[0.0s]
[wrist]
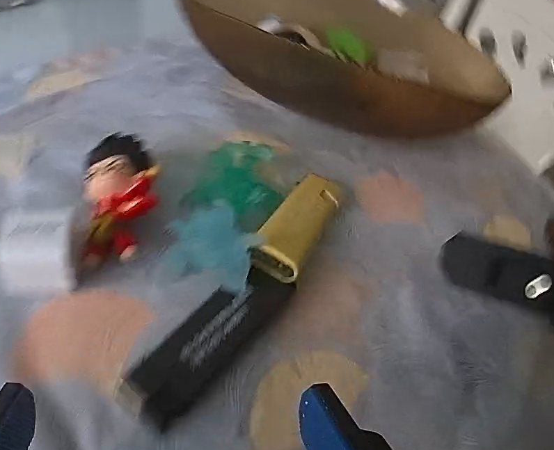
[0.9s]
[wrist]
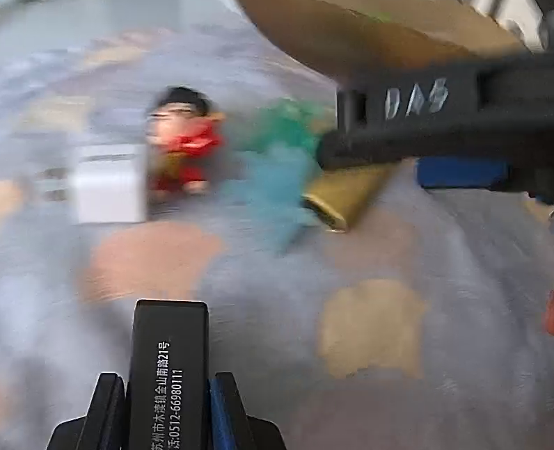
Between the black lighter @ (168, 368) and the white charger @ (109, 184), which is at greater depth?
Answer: the white charger
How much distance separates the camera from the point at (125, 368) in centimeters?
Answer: roughly 12.5 centimeters
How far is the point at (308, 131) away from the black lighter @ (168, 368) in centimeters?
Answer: roughly 15.1 centimeters
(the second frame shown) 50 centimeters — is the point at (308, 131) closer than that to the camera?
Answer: yes
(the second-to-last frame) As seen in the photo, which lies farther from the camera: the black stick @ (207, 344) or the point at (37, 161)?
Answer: the point at (37, 161)
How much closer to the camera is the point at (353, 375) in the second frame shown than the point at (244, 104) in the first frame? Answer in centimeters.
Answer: 14.6 centimeters
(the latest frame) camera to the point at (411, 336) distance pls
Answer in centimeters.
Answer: roughly 15.9 centimeters
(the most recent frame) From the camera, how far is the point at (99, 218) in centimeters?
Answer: roughly 16.4 centimeters
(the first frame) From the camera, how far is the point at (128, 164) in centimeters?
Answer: roughly 17.8 centimeters
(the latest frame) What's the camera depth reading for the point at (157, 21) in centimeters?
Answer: roughly 36.2 centimeters
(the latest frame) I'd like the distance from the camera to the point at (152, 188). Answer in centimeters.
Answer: roughly 17.7 centimeters
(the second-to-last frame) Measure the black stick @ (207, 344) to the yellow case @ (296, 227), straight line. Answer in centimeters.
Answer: roughly 6.5 centimeters
